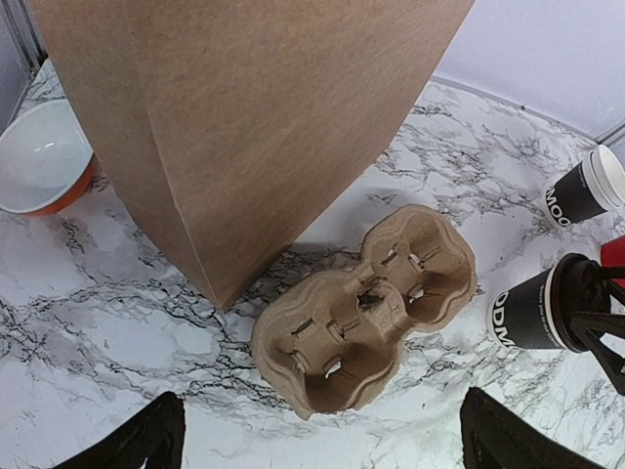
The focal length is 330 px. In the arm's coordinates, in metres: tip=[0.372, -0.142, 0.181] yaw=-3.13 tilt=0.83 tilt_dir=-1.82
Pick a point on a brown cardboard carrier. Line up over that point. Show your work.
Brown cardboard carrier: at (326, 342)
Going straight down, the gripper lands at: (271, 384)
Offset right in the picture ≈ 0.051 m
Offset up in the picture ≈ 0.032 m
Picture right, in the arm's axes = (cos(yaw), sin(yaw)) = (cos(-3.13), sin(-3.13)) = (-1.000, -0.012)
Picture up, in the arm's axes = (-sin(yaw), cos(yaw)) = (0.012, -1.000)
Move = offset right × picture right + offset up × picture up = 0.051 × (-1.000, -0.012) + 0.032 × (0.012, -1.000) = (-0.051, -0.033) m
Target = tip + move = (0.372, -0.142) + (-0.051, -0.033) = (0.321, -0.175) m
Length of the move = √((-0.051)² + (-0.033)²) = 0.061 m
Lined up already (within 0.02 m)? 0.061 ≥ 0.02, so no
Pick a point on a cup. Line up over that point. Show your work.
Cup: at (591, 190)
Going straight down, the gripper lands at: (271, 384)
Offset right in the picture ≈ 0.386 m
Offset up in the picture ≈ 0.188 m
Picture right, in the arm's axes = (cos(yaw), sin(yaw)) = (cos(-3.13), sin(-3.13)) = (-1.000, -0.012)
Picture up, in the arm's axes = (-sin(yaw), cos(yaw)) = (0.012, -1.000)
Move = offset right × picture right + offset up × picture up = 0.386 × (-1.000, -0.012) + 0.188 × (0.012, -1.000) = (-0.384, -0.193) m
Target = tip + move = (0.372, -0.142) + (-0.384, -0.193) = (-0.012, -0.335) m
Length of the move = √((-0.384)² + (-0.193)²) = 0.430 m
Lined up already (within 0.02 m)? 0.430 ≥ 0.02, so no
